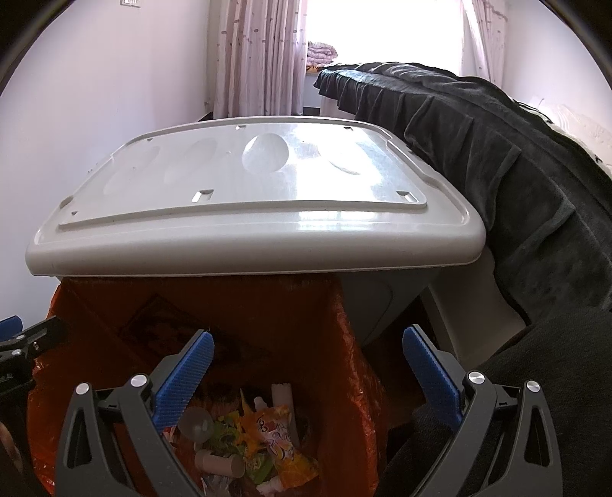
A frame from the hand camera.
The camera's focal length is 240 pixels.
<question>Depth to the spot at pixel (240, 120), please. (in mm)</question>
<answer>439 mm</answer>
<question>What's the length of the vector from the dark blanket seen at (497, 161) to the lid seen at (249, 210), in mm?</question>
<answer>327 mm</answer>
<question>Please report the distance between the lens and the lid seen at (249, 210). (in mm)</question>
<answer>210 mm</answer>
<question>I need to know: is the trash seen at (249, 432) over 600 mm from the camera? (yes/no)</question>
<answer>no</answer>
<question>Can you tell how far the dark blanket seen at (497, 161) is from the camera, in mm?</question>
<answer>220 mm</answer>
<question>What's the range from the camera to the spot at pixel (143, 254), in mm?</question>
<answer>161 mm</answer>
